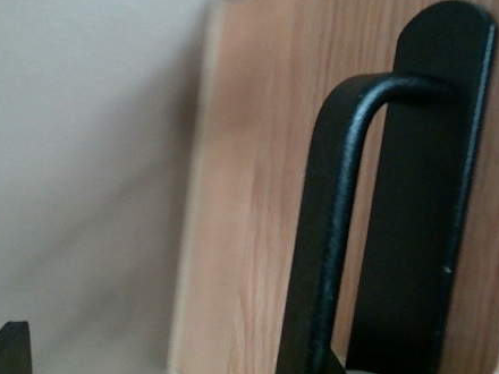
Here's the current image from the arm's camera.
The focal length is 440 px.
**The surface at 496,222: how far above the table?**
Roughly 26.2 cm

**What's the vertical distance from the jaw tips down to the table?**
Roughly 18.4 cm

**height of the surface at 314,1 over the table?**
Roughly 17.7 cm

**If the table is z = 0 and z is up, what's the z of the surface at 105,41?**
Roughly 0.0 cm

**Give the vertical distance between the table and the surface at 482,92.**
Roughly 25.5 cm

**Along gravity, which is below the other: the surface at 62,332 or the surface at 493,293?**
The surface at 62,332

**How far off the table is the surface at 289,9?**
Roughly 15.8 cm

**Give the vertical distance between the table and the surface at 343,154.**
Roughly 25.2 cm

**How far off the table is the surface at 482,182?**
Roughly 25.7 cm

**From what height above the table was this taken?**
Roughly 33.3 cm

